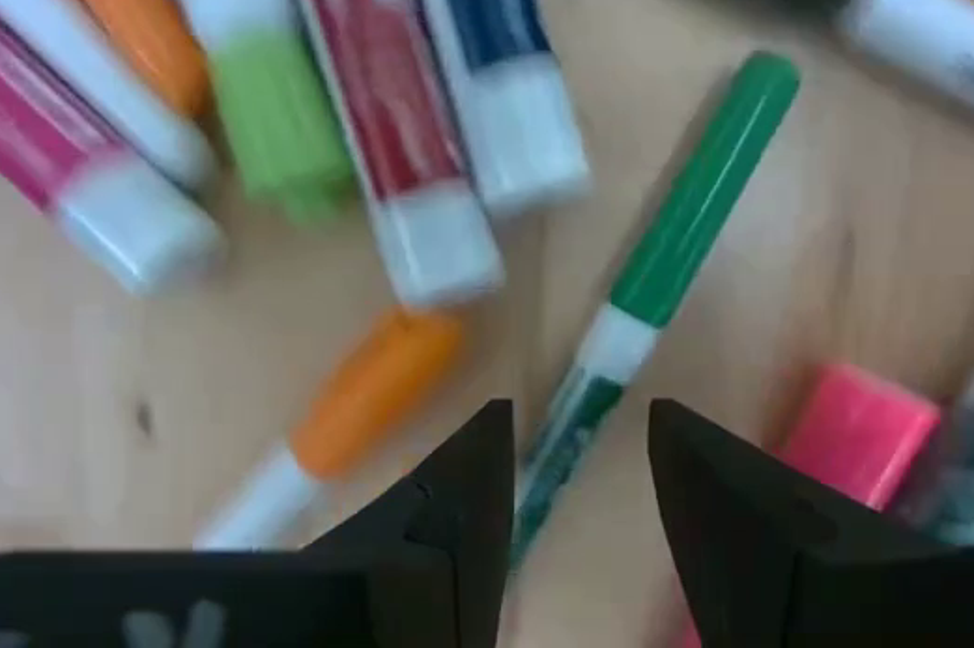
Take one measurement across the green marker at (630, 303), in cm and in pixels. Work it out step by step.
Physical size: about 1.1 cm
Edge pixels: (610, 292), (667, 324)
Apparent size = sqrt((667 - 610)^2 + (324 - 292)^2) = 65 px
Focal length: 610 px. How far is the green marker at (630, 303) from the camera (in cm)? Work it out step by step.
Distance = focal length * physical size / apparent size = 610 * 1.1 / 65 = 10.3 cm
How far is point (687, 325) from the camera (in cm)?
10.8
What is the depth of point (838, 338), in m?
0.107
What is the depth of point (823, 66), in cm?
10.2
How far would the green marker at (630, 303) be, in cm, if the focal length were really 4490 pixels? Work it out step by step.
Distance = focal length * physical size / apparent size = 4490 * 1.1 / 65 = 76.0 cm
